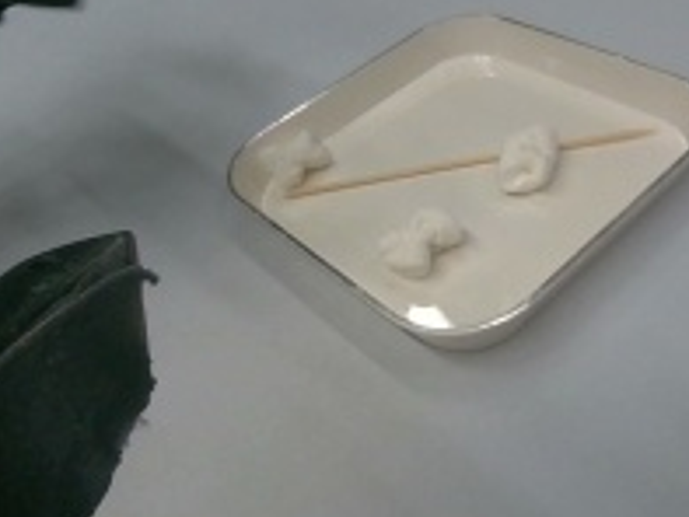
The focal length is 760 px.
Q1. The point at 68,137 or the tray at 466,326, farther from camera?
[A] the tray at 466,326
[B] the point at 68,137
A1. B

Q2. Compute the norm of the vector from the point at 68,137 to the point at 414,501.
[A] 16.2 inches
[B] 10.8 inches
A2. B

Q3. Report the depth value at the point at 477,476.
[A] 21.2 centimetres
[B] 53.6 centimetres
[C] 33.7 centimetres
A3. A

